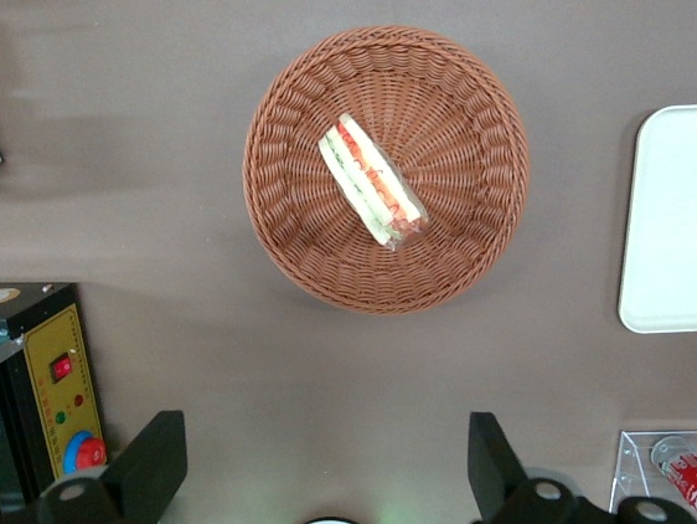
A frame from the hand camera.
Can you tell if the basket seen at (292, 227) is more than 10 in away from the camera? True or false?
true
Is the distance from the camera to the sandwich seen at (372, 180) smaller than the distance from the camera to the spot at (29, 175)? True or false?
true
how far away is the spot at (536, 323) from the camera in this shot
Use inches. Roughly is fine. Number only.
23
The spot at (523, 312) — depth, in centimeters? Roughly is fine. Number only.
58
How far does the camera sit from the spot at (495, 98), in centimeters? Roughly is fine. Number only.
47
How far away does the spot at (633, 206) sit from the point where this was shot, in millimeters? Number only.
538
